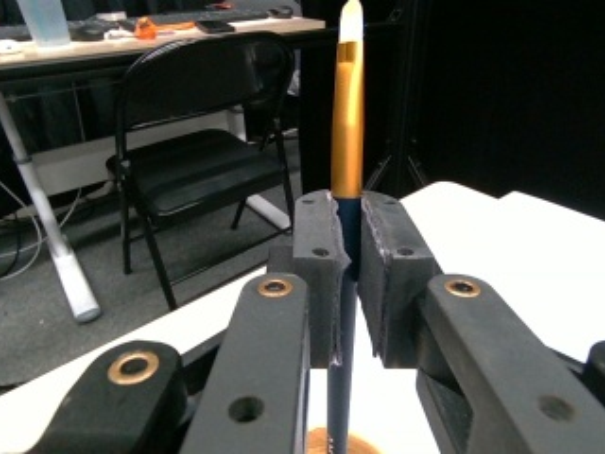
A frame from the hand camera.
So which is further, pixel 178,392 or pixel 4,210?
pixel 4,210
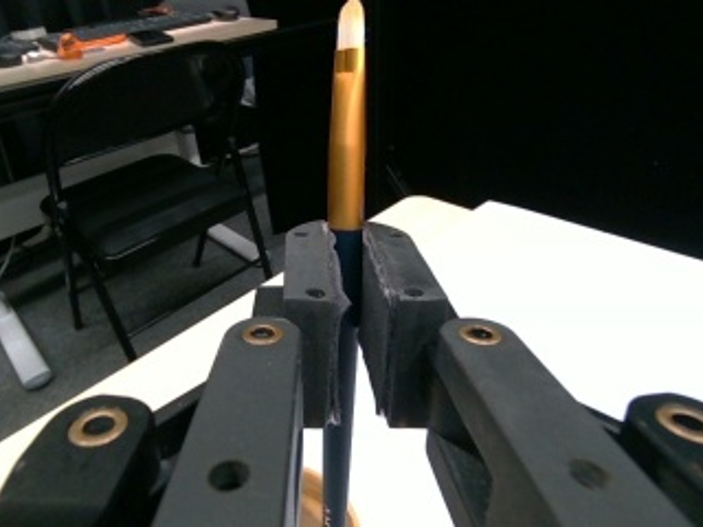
So which is further, pixel 152,231 or the paintbrush at 346,154?
pixel 152,231
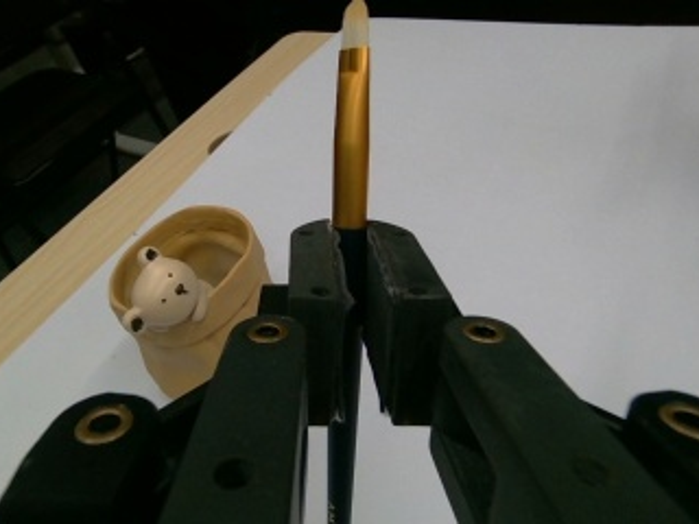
So which is further, the white tabletop at 595,164 or pixel 630,77?
pixel 630,77
